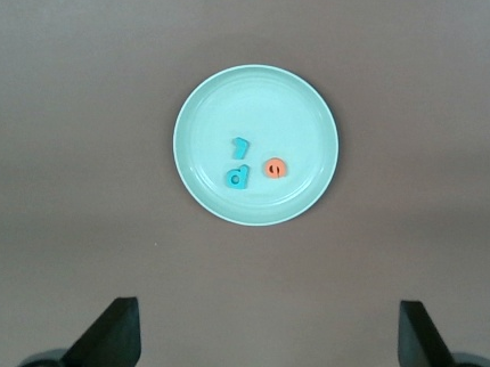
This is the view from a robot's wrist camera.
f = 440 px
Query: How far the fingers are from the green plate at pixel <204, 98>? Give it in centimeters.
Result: Roughly 40.1 centimeters
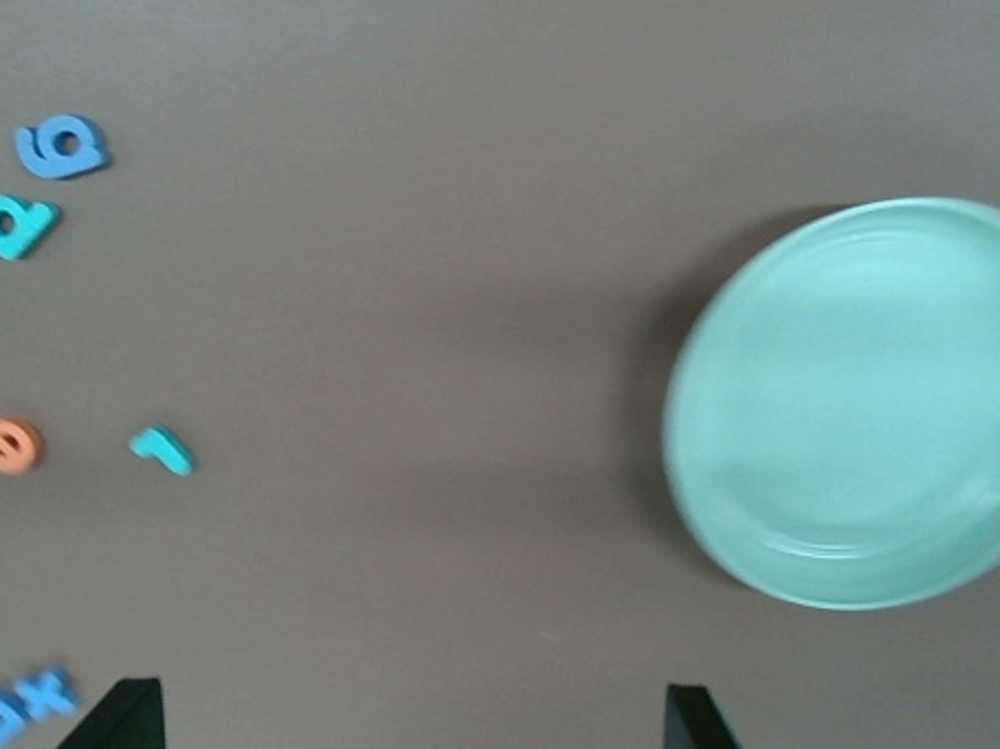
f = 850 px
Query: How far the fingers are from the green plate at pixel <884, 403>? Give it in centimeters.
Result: Roughly 31.9 centimeters
